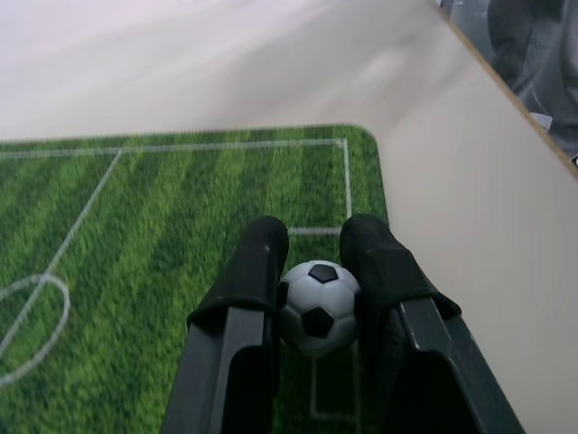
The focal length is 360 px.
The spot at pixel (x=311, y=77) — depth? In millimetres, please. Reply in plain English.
The spot at pixel (x=311, y=77) sits 212 millimetres from the camera.

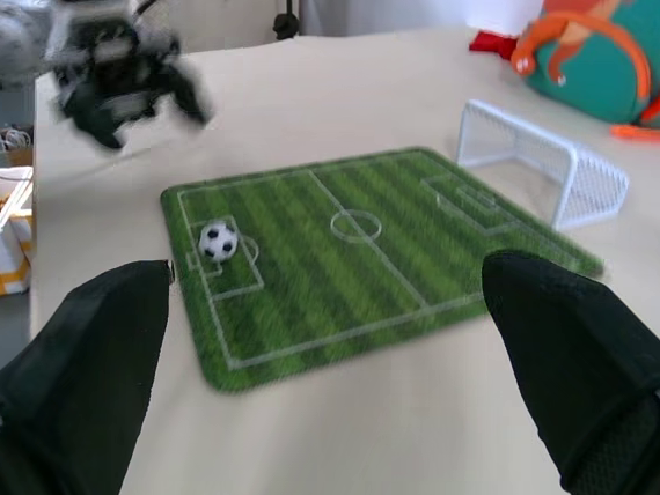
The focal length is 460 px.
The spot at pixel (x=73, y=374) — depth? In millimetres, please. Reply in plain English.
The spot at pixel (x=73, y=374) sits 61 millimetres from the camera.

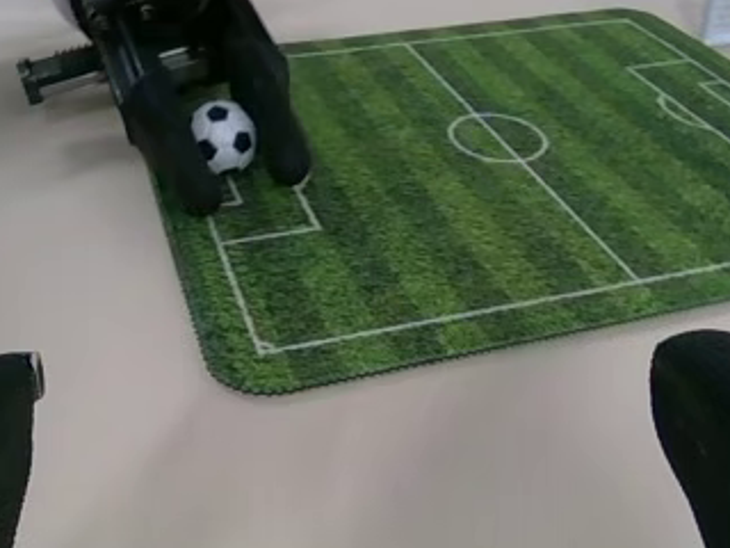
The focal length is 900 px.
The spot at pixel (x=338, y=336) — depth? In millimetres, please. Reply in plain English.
The spot at pixel (x=338, y=336) sits 220 millimetres from the camera.

